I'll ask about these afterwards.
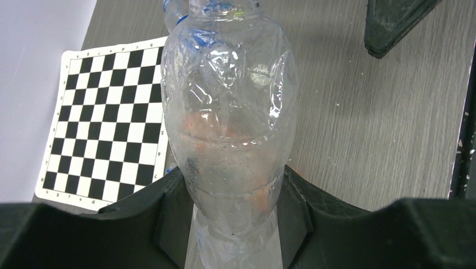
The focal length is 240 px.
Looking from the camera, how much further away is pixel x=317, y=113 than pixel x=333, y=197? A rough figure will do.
about 23 cm
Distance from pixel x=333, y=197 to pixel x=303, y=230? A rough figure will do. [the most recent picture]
about 2 cm
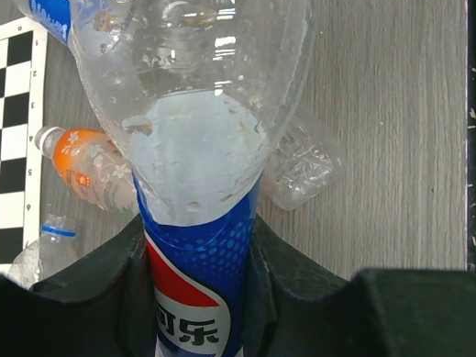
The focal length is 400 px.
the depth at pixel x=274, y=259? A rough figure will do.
about 9 cm
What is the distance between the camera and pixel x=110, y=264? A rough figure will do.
about 9 cm
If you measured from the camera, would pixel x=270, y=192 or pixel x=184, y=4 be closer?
pixel x=184, y=4
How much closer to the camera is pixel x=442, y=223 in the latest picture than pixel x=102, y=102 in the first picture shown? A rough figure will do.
20 cm
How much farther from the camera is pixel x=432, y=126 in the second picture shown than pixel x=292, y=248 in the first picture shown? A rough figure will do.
21 cm
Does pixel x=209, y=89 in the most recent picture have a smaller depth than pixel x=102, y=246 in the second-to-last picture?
no
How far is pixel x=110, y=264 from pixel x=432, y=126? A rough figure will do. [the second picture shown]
about 28 cm
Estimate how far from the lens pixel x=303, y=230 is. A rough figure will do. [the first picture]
about 8 cm
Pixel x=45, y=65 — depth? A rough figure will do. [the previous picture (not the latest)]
about 53 cm
